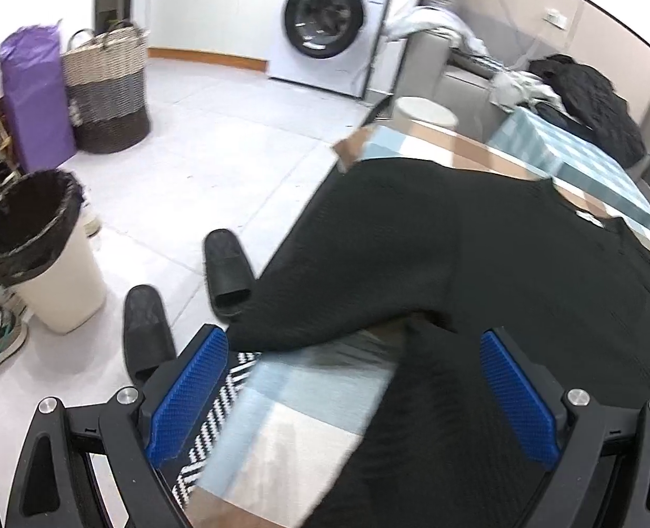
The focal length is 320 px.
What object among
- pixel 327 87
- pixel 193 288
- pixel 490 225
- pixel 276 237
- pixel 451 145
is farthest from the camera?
pixel 327 87

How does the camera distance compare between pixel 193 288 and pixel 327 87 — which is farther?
pixel 327 87

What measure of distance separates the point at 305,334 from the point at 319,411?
0.054 m

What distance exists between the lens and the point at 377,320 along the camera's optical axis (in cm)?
22.2

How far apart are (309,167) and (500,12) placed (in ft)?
6.566

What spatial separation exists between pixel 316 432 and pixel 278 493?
4.5 cm

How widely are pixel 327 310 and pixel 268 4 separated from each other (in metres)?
2.392

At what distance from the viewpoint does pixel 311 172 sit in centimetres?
138.1

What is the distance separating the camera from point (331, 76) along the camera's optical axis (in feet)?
6.365

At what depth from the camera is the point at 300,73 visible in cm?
199.0

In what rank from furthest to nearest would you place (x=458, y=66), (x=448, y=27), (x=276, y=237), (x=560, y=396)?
(x=458, y=66), (x=448, y=27), (x=276, y=237), (x=560, y=396)

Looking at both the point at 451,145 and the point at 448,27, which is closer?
the point at 451,145

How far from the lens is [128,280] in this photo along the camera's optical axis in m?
0.856

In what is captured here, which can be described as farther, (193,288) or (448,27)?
(448,27)

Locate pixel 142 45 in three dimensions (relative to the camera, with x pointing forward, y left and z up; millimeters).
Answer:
(1023, 839, 931)

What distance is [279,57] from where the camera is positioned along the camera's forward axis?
1.945 meters

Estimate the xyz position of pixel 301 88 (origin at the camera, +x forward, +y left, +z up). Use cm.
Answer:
(206.3, 18.4, 123.8)

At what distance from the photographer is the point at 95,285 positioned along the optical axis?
29.01 inches

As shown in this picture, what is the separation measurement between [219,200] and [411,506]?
1.181m

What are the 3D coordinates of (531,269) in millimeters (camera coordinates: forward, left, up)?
(298, -220, -9)

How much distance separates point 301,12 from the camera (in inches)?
65.15

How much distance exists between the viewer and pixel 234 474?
0.147 m

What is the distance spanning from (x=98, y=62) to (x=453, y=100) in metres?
1.787
